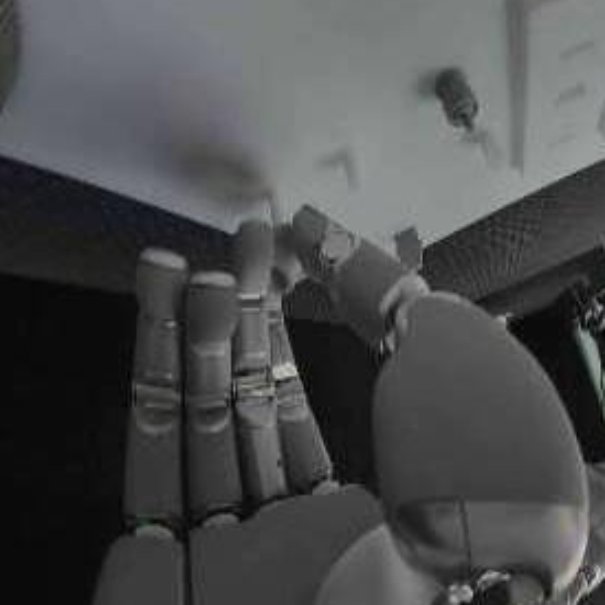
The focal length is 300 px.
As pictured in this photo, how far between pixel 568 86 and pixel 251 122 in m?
0.147

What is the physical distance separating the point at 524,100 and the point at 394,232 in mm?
125

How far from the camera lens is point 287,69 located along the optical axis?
0.294 ft

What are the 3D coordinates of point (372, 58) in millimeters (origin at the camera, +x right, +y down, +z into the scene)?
(23, -70, 90)

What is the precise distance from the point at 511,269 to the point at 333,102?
45.5cm

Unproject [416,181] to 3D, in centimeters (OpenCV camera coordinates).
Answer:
(6.7, -5.8, 16.1)

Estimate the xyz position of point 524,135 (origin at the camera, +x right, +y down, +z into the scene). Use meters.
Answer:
(0.117, -0.075, 0.121)

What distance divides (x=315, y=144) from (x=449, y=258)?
244 millimetres

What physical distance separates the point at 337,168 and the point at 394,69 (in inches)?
2.06

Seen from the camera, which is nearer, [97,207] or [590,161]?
[97,207]

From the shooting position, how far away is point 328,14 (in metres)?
0.074

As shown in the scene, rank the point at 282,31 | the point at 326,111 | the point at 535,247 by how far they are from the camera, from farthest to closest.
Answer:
the point at 535,247
the point at 326,111
the point at 282,31

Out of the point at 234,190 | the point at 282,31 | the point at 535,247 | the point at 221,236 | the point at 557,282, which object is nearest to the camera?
the point at 282,31

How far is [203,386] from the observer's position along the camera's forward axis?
0.092 metres

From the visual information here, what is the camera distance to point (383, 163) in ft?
0.472

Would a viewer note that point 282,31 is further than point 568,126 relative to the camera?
No

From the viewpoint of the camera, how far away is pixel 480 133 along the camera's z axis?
0.128m

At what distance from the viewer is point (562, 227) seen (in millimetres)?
284

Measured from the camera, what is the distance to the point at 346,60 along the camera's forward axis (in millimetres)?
90

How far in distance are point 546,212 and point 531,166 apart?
0.135 meters

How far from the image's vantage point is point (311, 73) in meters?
0.093

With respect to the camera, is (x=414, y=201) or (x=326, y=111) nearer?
(x=326, y=111)

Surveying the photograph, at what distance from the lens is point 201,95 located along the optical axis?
91 millimetres
